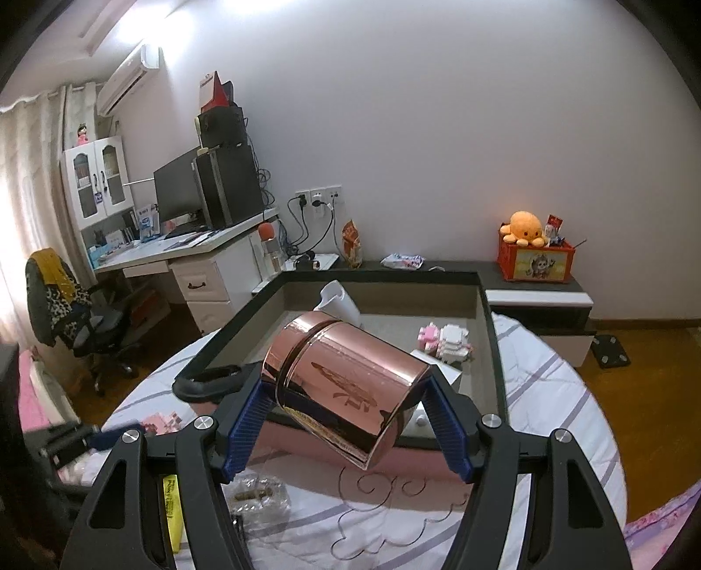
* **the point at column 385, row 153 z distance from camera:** 1042 millimeters
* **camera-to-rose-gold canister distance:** 79 millimeters
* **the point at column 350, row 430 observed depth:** 75 millimeters
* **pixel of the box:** column 491, row 333
